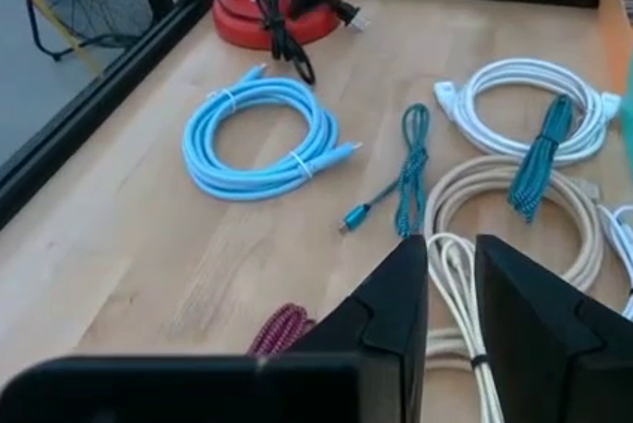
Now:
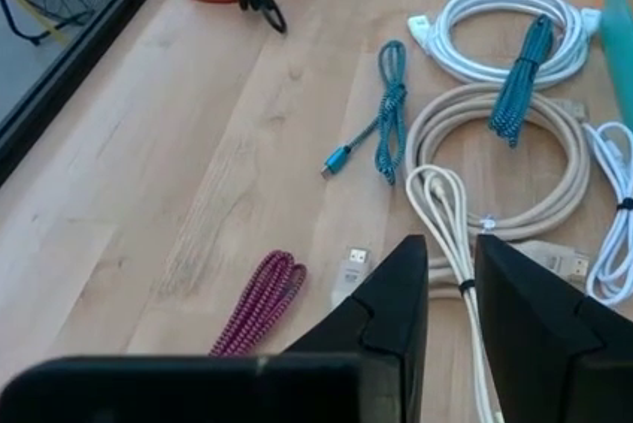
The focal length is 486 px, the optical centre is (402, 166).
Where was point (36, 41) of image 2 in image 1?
[58, 57]
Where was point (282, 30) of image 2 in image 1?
[311, 82]
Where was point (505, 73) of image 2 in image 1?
[525, 148]
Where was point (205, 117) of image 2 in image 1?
[229, 160]
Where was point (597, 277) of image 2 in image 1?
hidden
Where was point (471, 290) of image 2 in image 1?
[482, 365]
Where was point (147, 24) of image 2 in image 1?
[180, 62]
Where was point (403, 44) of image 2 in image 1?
[427, 108]
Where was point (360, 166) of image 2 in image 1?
[378, 226]
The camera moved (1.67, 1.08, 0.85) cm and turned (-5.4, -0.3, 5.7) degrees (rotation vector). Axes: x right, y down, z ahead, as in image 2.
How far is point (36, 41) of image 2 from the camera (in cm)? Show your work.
Same point in image 1: (58, 57)
Lens distortion: small
Corrected for the turn = (58, 57) rotated by (5.4, 0.3, -5.7) degrees = (42, 44)
Shift in x = 42 - 36 = 6 px, too small to triangulate
Estimated depth ≈ 199.7 cm
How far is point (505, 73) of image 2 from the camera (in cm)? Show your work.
Same point in image 1: (525, 148)
Lens distortion: small
Corrected for the turn = (525, 148) rotated by (5.4, 0.3, -5.7) degrees = (524, 89)
Shift in x = 524 - 505 = 19 px
Pixels from centre = 524 - 402 = 122 px
Depth = (focal length × move right - pixels from centre × move ahead) / shift = (486 × 1.67 - 122 × 0.85) / 19 = (811.62 - 103.7) / 19 = 707.92 / 19 = 37.3 cm
